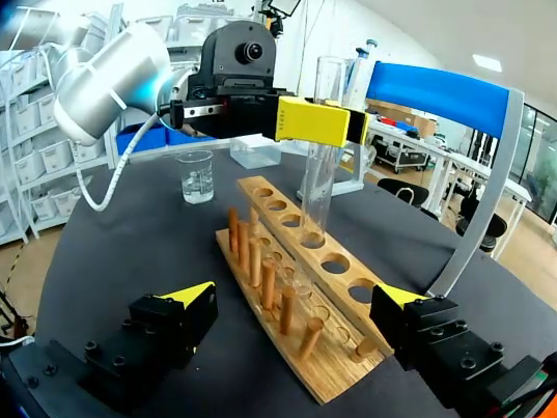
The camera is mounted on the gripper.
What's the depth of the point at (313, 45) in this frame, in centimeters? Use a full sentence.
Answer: The camera is separated from the point at (313, 45) by 214.2 cm.
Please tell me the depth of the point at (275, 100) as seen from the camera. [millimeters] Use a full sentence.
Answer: The z-distance from the camera to the point at (275, 100) is 127 mm.
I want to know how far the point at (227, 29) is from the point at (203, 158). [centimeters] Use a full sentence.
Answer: The direct distance between the point at (227, 29) and the point at (203, 158) works out to 26.2 cm.
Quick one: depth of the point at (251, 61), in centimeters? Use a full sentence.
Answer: The point at (251, 61) has a depth from the camera of 16.2 cm.
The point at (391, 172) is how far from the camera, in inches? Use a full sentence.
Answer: The estimated depth of the point at (391, 172) from the camera is 117.4 in.
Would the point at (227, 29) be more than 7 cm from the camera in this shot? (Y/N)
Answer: Y
